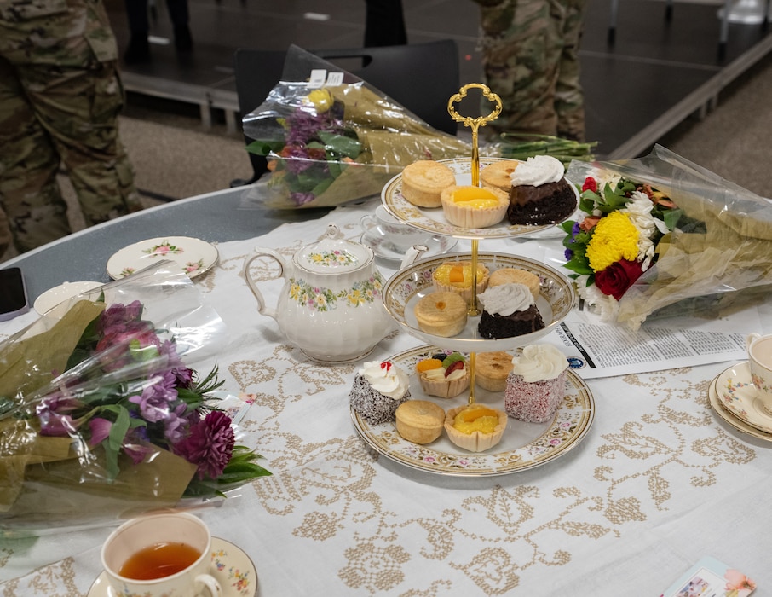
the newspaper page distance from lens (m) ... 1.55
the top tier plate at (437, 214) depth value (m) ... 1.34
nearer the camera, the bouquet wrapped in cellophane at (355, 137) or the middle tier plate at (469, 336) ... middle tier plate
